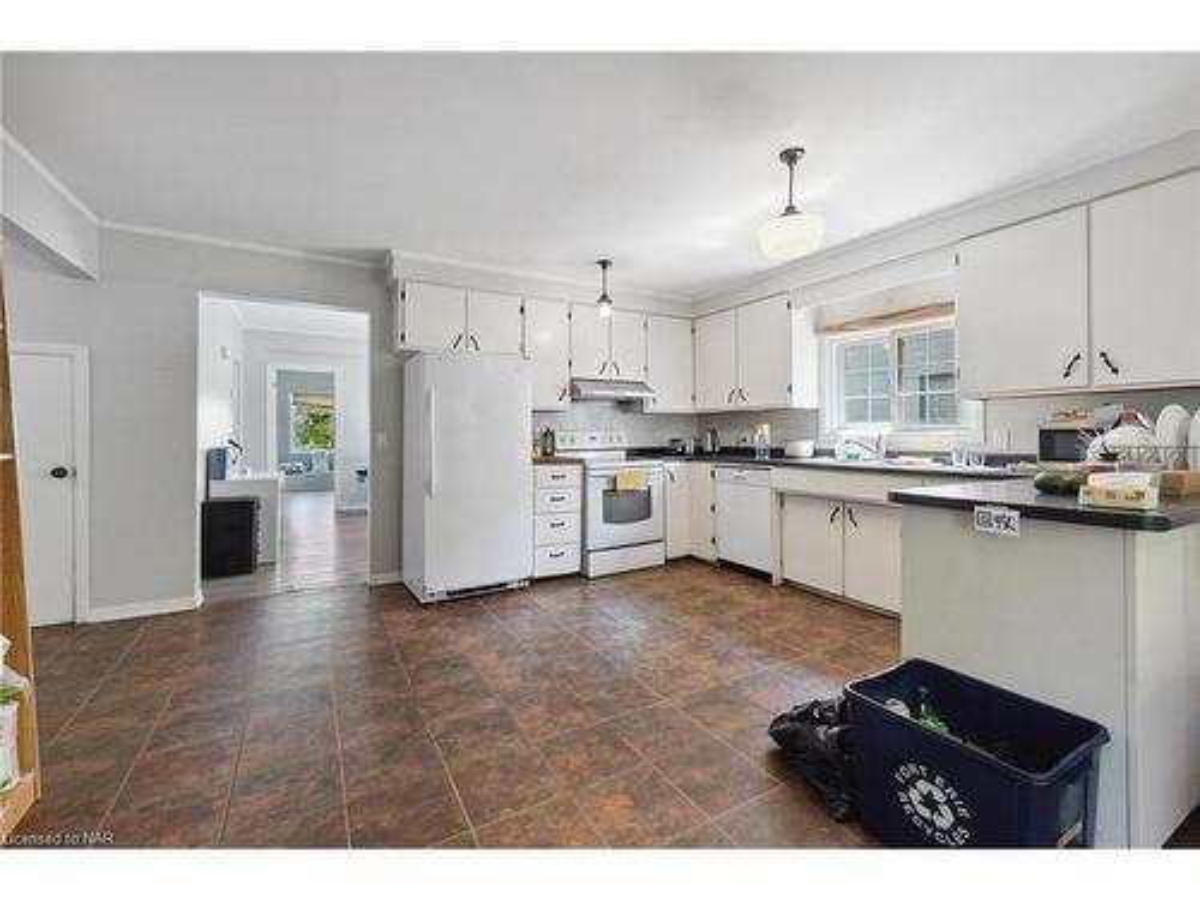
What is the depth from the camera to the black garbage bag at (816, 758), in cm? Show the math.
Edges: (825, 698), (839, 819)
True size across the line of sight ≈ 37.8 cm
Size in the image = √((839 - 825)² + (819 - 698)²) = 122 px
Focal length ≈ 510 px
Depth = focal length · true size / size in the image = 510 · 37.8 / 122 = 158.0 cm
